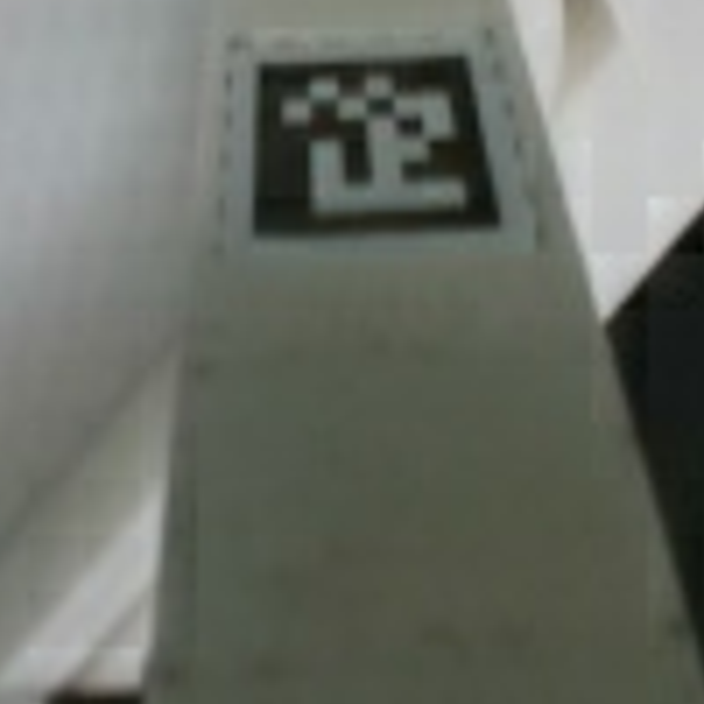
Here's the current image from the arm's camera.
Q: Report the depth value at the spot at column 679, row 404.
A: ~0.203 m
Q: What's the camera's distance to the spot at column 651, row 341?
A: ~0.199 m
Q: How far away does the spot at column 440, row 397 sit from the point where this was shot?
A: ~0.083 m
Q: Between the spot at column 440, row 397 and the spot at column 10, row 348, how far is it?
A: ~0.122 m
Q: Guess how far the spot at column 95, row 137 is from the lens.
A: ~0.178 m
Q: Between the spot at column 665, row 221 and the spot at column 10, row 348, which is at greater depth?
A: The spot at column 10, row 348
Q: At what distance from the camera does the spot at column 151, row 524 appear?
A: ~0.168 m
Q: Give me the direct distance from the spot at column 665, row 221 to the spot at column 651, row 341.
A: ~0.040 m
